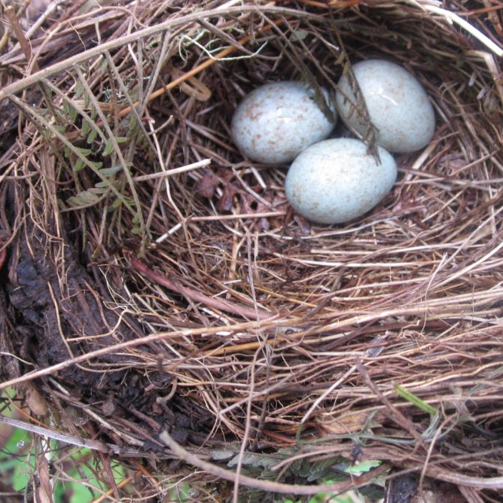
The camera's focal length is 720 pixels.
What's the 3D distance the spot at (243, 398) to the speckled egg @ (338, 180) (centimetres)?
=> About 6.5 cm, straight-line.
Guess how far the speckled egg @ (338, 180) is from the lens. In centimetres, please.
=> Estimated at 20.0 cm.
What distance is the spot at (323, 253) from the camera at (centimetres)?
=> That's 20.3 cm.
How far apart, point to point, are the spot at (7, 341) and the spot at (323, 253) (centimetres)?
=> About 8.4 cm apart.
